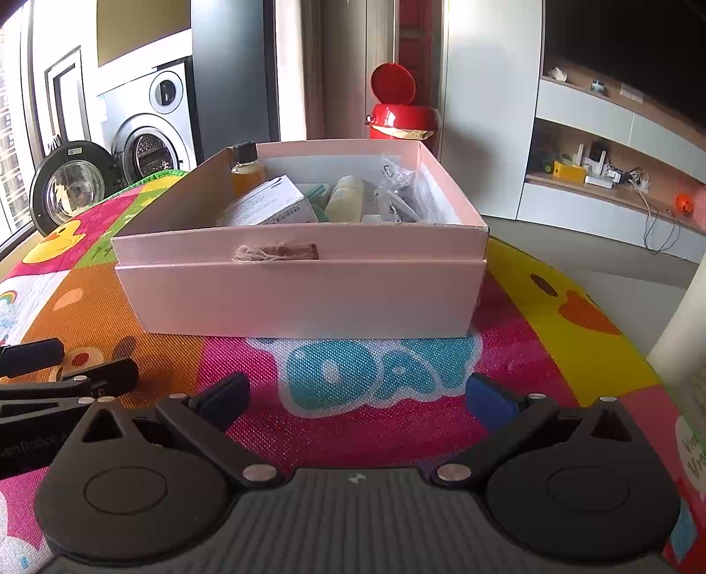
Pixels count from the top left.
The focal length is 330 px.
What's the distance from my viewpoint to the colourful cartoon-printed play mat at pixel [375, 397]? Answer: Looks like 0.151 meters.
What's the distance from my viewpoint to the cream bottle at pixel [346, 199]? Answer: Looks like 0.278 meters.
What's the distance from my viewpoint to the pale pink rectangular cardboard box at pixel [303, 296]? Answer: Looks like 0.159 meters.
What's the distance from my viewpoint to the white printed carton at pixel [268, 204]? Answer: Looks like 0.209 meters.
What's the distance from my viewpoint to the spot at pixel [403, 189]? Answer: Looks like 0.275 meters.
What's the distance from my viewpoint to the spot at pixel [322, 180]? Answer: Looks like 0.312 meters.
